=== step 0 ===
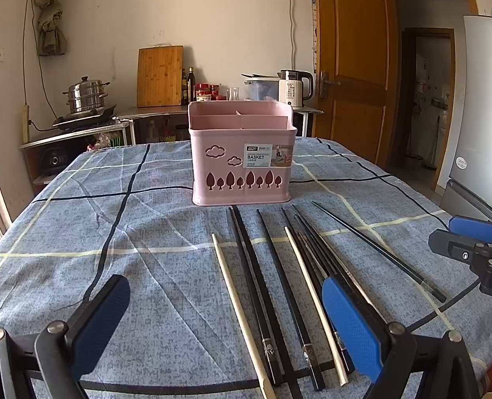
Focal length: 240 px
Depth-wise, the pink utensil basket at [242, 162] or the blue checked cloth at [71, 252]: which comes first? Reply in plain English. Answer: Going with the blue checked cloth.
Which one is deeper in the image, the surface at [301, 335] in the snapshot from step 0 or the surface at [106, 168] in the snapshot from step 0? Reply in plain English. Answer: The surface at [106, 168] in the snapshot from step 0 is the farther one.
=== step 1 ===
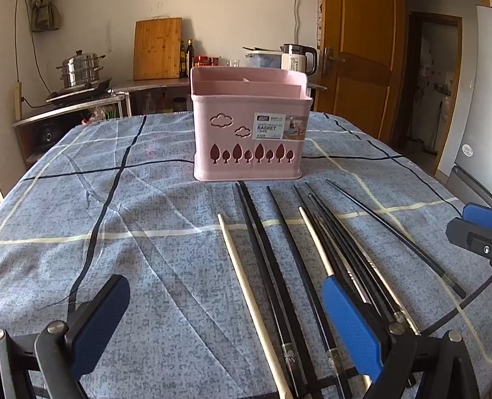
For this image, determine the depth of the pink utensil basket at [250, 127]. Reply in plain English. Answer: 27.6 centimetres or so.
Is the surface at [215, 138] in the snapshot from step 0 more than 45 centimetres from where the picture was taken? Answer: Nope
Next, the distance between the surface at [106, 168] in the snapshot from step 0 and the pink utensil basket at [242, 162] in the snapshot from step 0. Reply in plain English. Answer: approx 32.9 centimetres
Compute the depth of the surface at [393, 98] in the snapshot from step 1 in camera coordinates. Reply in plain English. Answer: Roughly 152.8 centimetres from the viewpoint.
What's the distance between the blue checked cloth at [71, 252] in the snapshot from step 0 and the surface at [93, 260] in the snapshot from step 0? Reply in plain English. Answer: It's about 3.8 centimetres.
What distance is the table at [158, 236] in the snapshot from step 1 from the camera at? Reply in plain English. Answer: I'd estimate 21.0 centimetres.
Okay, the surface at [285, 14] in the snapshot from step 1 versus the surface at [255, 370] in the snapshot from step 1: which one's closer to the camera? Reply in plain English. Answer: Going with the surface at [255, 370] in the snapshot from step 1.
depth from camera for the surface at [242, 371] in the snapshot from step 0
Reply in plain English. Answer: Its depth is about 13.5 centimetres.
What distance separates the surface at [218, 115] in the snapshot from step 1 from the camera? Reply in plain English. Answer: It's about 26.3 centimetres away.
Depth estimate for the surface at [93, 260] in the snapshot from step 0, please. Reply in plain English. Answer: Roughly 21.6 centimetres.
